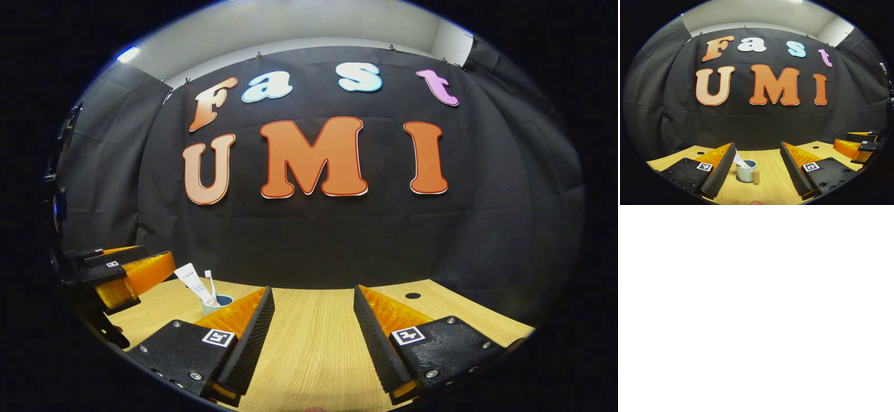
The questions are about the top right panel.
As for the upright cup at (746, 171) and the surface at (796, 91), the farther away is the surface at (796, 91).
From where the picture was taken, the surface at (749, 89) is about 59 cm away.
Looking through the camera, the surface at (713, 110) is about 58 cm away.
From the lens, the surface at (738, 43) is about 65 cm away.
